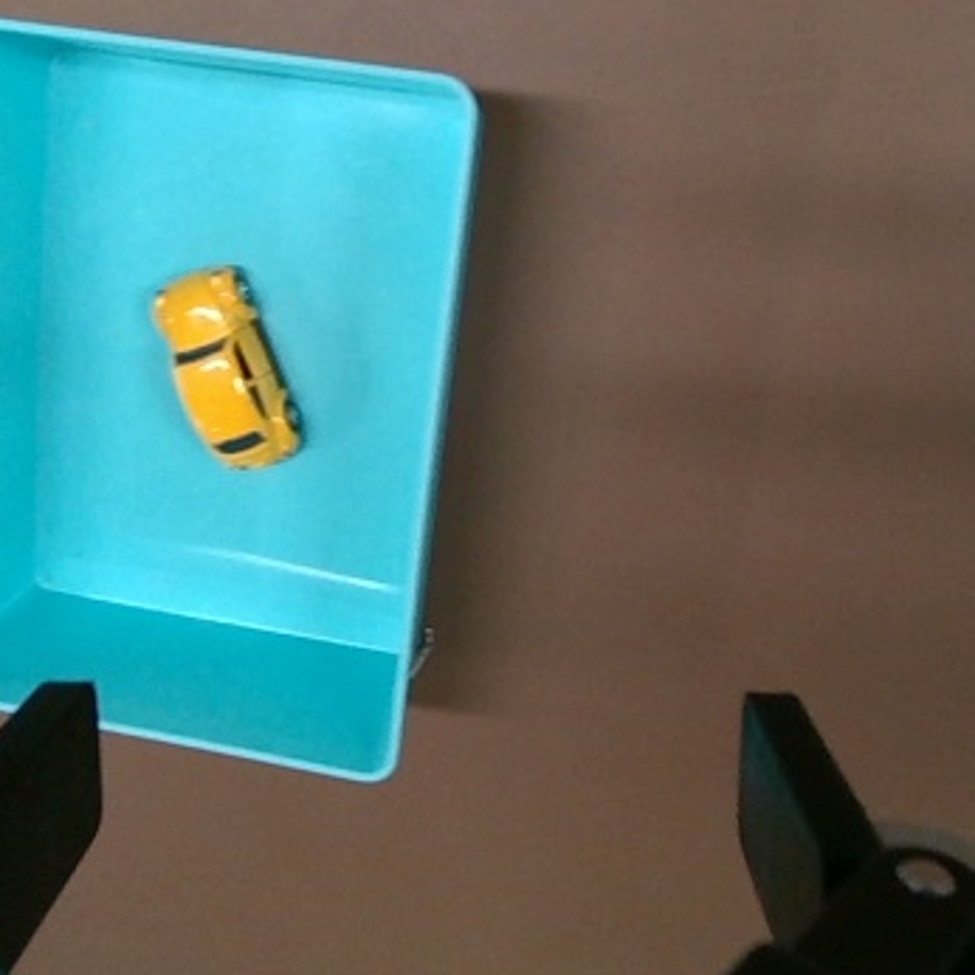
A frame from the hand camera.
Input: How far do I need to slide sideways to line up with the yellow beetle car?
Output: 0.120 metres to the left
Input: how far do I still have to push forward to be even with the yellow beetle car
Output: 0.379 metres
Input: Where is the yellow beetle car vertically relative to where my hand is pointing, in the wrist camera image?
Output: 0.008 metres up
